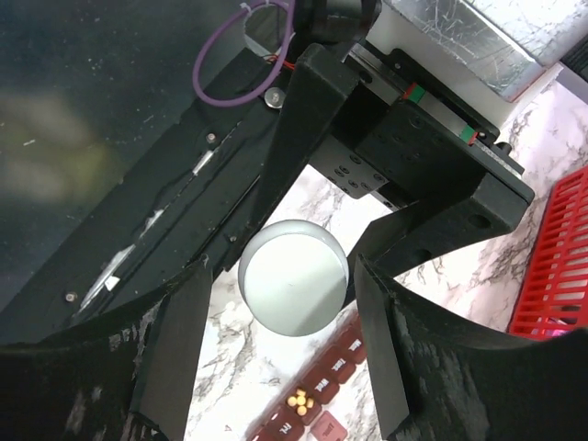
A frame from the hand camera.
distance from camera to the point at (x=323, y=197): 464 mm
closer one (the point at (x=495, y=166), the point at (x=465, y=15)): the point at (x=465, y=15)
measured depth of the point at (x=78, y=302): 386 mm
